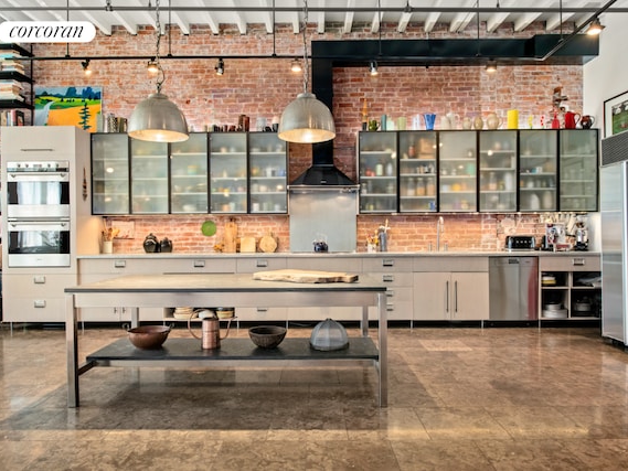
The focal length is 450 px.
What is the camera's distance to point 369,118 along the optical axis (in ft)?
22.3

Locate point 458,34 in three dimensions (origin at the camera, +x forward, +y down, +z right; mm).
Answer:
(6848, -3069, 2210)

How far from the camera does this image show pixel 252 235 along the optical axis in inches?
273

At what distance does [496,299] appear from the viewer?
6.07m

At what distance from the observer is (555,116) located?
6511 mm

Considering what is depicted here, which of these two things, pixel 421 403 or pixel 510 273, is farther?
pixel 510 273

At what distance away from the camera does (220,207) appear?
6.66 metres

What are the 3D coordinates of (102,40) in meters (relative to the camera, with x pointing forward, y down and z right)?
(7.03, -2.98, -3.23)

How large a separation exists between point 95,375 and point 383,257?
3.64m

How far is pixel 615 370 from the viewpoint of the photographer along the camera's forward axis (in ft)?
13.7

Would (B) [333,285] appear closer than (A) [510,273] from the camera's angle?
Yes

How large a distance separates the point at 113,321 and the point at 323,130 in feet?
14.9

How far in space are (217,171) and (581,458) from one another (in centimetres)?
553

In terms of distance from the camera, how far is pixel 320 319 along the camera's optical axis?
6153 millimetres

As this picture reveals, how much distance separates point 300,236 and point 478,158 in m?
2.83

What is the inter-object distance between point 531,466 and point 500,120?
5492mm

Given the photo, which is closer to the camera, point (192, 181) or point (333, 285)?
point (333, 285)

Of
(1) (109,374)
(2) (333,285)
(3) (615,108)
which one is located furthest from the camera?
(3) (615,108)

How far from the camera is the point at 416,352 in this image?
16.0ft

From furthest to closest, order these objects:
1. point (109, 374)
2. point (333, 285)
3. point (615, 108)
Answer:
point (615, 108) → point (109, 374) → point (333, 285)

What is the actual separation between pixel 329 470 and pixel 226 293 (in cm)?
140

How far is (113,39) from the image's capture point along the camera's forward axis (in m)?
7.03

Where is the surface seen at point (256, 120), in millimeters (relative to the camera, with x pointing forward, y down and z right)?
(6884, -1737, -865)
